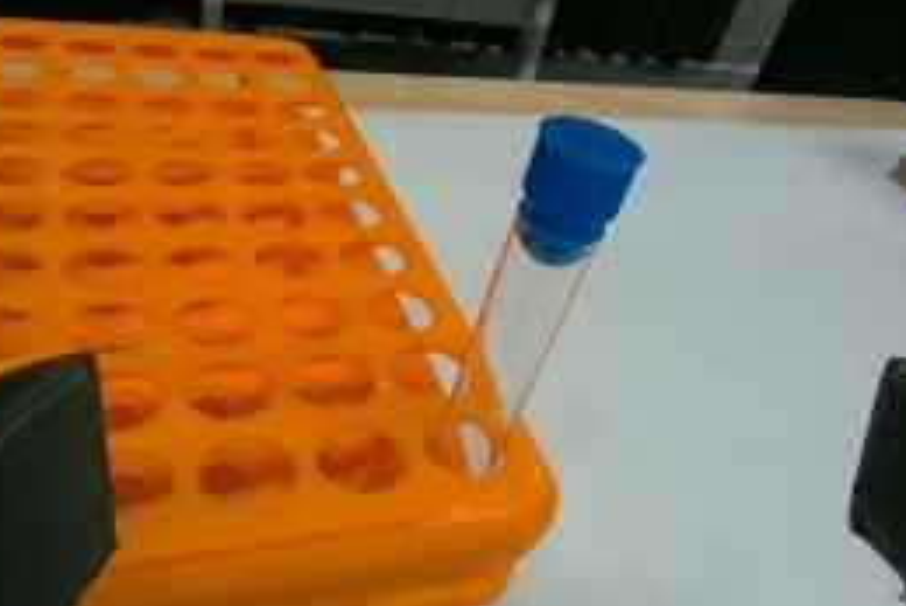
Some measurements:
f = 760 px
Query: If this photo were cropped to just its left half, would most of the orange perforated plastic rack seen at (166, 229) survive the crop?
Result: Yes
Query: Suppose the image is cut in two down the middle and only the left piece is saved. Is the part of the orange perforated plastic rack seen at (166, 229) in the saved piece?
Result: Yes
